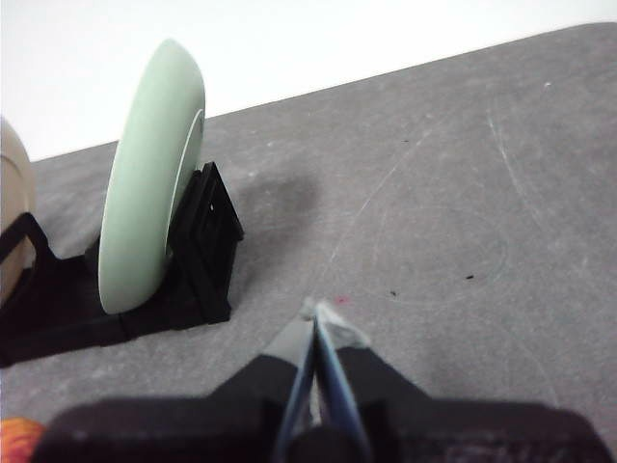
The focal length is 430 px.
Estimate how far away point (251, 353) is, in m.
0.286
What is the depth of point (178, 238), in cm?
27.7
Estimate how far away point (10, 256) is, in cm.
36.4
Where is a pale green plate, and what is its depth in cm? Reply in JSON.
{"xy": [157, 153], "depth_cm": 23.9}
